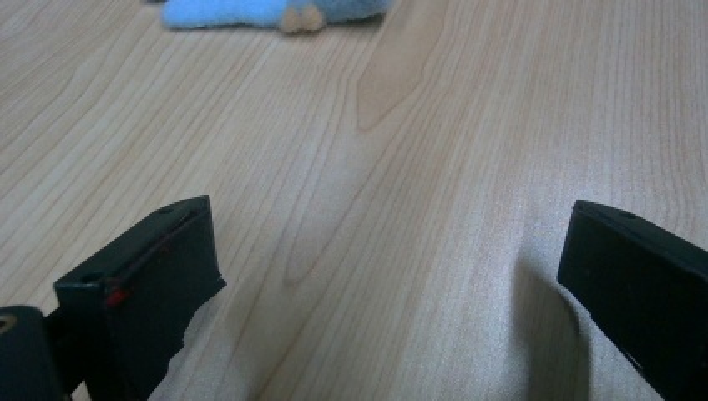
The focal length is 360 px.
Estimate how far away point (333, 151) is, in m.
0.126
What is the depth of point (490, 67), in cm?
14.0
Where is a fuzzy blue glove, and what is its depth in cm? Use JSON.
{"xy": [306, 17], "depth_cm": 15.2}
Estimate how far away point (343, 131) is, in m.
0.130
